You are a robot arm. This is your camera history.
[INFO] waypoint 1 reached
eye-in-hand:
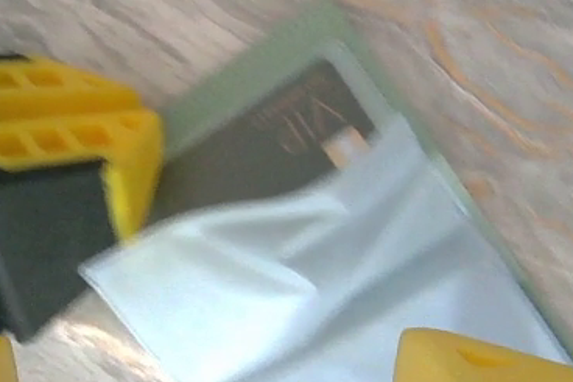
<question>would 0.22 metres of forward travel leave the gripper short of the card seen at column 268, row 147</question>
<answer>no</answer>
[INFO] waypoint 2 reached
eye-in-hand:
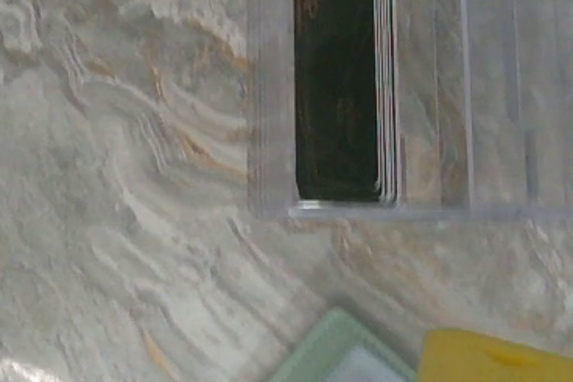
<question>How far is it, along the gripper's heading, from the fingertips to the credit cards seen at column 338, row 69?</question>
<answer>about 0.116 metres</answer>
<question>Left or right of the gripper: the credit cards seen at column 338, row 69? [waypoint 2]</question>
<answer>right</answer>
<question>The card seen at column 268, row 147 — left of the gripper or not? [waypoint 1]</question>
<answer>no</answer>
